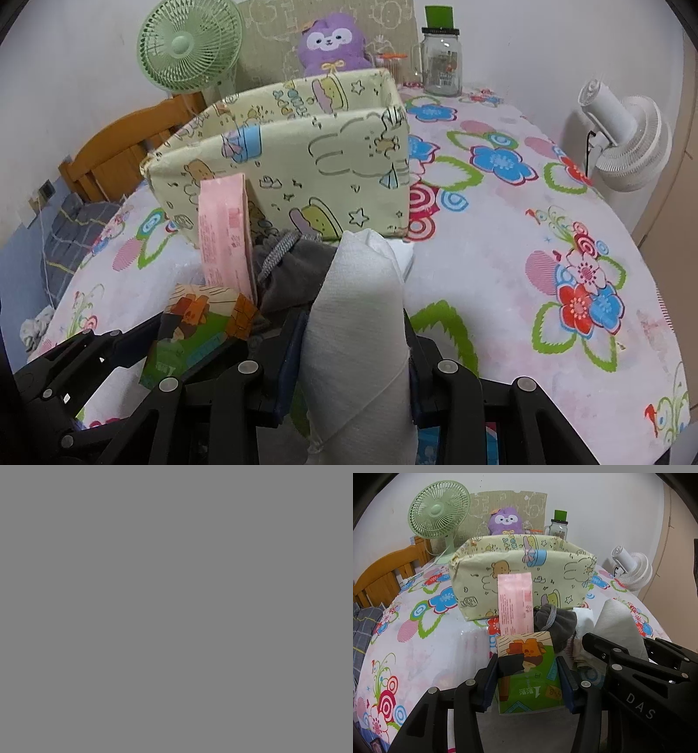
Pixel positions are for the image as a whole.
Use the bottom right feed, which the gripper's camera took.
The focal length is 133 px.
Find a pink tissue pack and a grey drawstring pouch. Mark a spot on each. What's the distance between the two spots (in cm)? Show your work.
Pink tissue pack: at (514, 602), depth ≈ 14.4 cm
Grey drawstring pouch: at (555, 621), depth ≈ 15.1 cm
Offset across the image ≈ 5.1 cm
Depth offset = 15.1 - 14.4 = 0.7 cm
Distance = sqrt(offset across the image^2 + depth offset^2) = sqrt(5.1^2 + 0.7^2) = 5.1 cm
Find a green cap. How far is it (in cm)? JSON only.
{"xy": [560, 515], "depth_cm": 38.0}
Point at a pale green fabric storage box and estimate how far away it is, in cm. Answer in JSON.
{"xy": [547, 577], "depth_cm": 15.7}
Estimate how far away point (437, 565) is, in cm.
37.3
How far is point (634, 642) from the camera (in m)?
0.092
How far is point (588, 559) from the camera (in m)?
0.149
